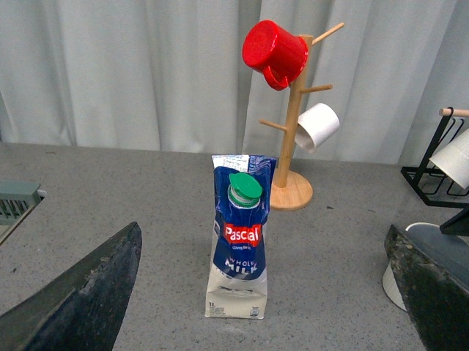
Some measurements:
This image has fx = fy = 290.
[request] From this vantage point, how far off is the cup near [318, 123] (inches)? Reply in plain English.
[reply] The z-distance from the camera to the cup near [318, 123] is 20.1 inches.
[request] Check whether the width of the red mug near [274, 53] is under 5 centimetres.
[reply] no
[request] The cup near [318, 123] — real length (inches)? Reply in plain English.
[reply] The maximum extent of the cup near [318, 123] is roughly 3.5 inches.
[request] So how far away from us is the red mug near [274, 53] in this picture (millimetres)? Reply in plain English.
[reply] Relative to the camera, the red mug near [274, 53] sits at a depth of 384 millimetres.
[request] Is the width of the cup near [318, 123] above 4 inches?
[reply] no
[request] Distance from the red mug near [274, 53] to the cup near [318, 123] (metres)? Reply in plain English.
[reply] The cup near [318, 123] and the red mug near [274, 53] sit about 0.172 metres from each other.
